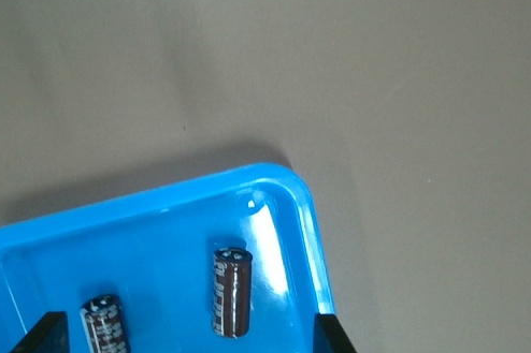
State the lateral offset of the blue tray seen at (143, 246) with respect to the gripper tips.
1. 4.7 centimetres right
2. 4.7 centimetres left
2
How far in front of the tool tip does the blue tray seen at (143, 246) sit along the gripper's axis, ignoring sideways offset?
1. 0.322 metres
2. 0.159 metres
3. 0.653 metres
2
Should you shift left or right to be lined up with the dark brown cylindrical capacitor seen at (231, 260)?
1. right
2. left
1
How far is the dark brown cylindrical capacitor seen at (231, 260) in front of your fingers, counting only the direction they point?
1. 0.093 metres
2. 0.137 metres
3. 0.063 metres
2
